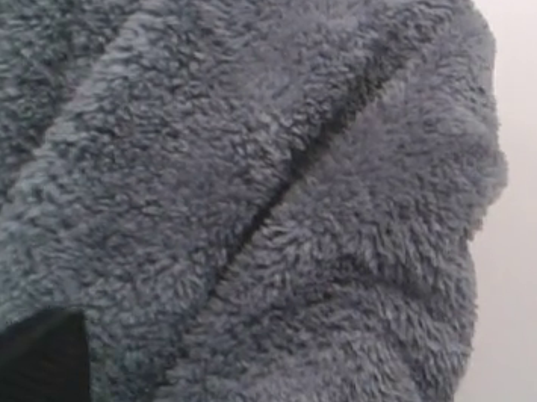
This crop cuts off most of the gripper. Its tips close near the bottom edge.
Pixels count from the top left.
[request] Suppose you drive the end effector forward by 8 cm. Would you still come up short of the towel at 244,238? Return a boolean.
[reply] False
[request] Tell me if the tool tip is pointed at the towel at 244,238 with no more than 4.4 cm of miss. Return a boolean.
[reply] True
